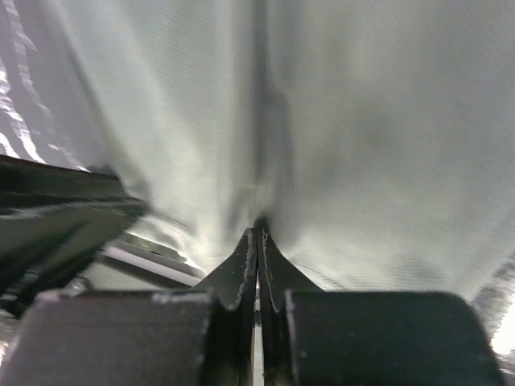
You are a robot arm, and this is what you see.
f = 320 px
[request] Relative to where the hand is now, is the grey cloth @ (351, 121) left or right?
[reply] Right.
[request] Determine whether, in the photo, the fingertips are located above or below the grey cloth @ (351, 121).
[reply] In the photo, the fingertips are below the grey cloth @ (351, 121).
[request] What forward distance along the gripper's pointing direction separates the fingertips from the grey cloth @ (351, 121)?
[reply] Roughly 1.5 centimetres ahead of the tips.
